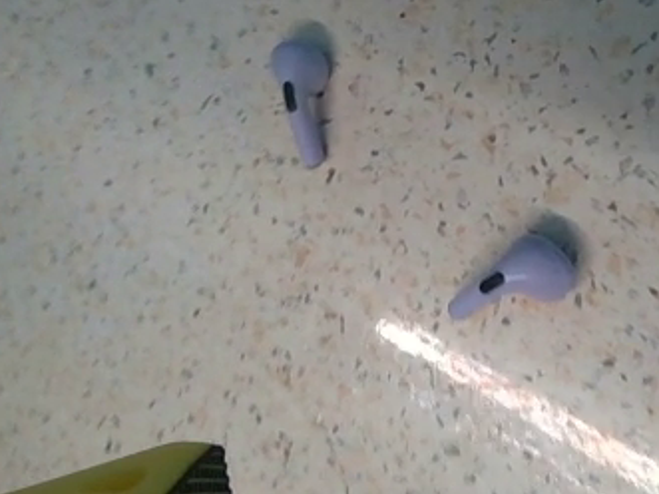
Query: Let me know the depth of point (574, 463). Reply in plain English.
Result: 178 mm.
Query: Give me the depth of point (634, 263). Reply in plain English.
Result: Roughly 164 mm.
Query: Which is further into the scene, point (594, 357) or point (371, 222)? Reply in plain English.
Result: Point (371, 222) is deeper.
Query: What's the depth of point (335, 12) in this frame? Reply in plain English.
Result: 201 mm, roughly.
